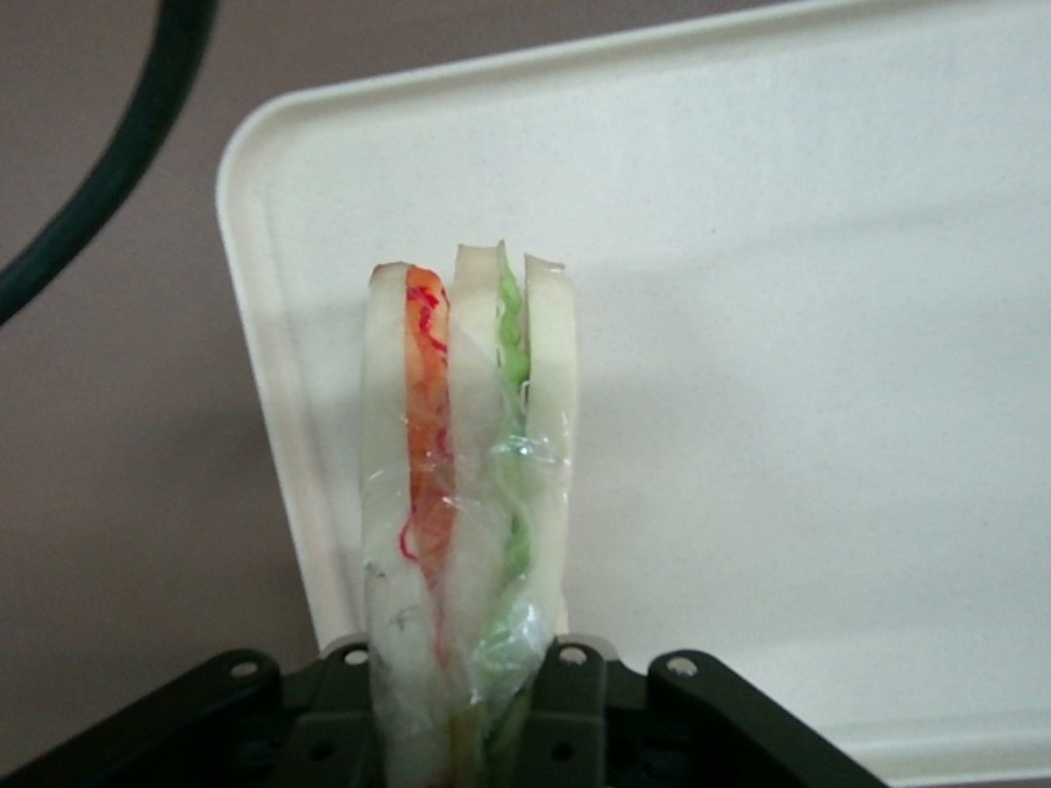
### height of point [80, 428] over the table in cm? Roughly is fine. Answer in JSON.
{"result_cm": 0}

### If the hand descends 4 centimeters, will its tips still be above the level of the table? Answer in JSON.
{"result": true}

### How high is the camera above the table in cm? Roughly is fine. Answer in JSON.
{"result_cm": 22}

